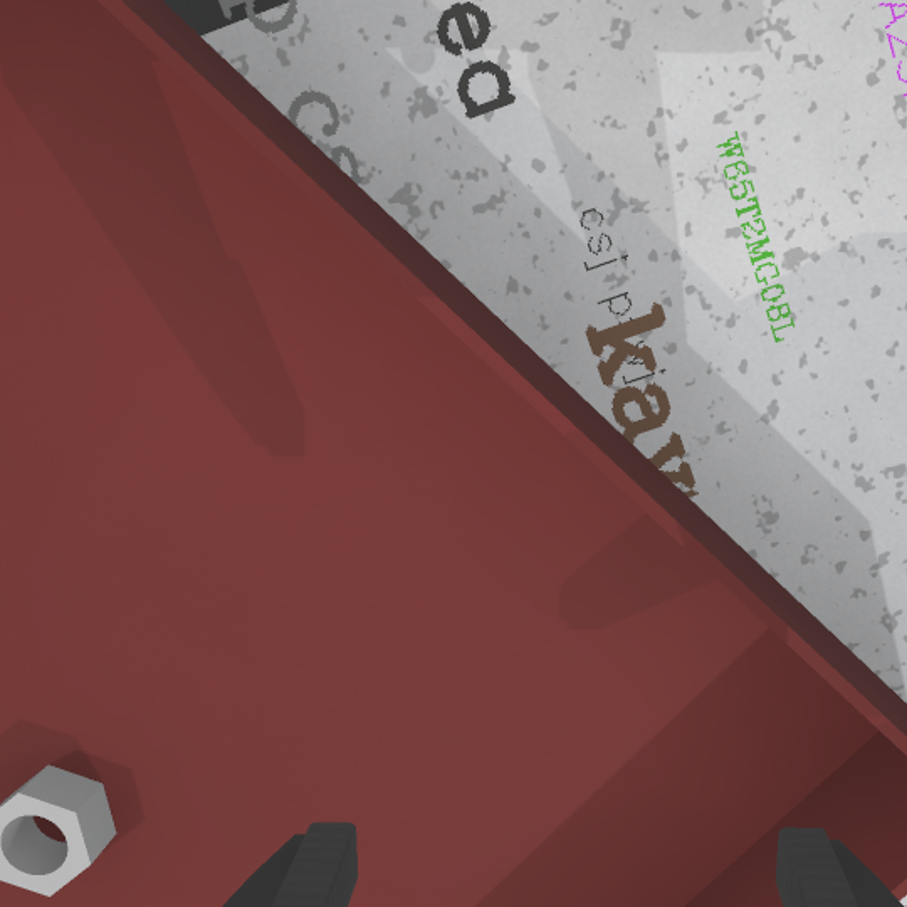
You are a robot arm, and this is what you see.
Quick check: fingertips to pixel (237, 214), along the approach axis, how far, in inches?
Estimated 2.0 in.
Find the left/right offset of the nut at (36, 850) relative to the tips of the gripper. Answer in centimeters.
Around 10.5 cm left.
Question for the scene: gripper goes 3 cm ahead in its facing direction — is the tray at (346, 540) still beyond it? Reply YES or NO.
YES
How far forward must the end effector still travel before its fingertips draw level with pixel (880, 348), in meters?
Looks like 0.053 m.
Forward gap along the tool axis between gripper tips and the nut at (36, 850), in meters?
Approximately 0.046 m.
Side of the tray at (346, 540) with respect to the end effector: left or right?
I'd say left.
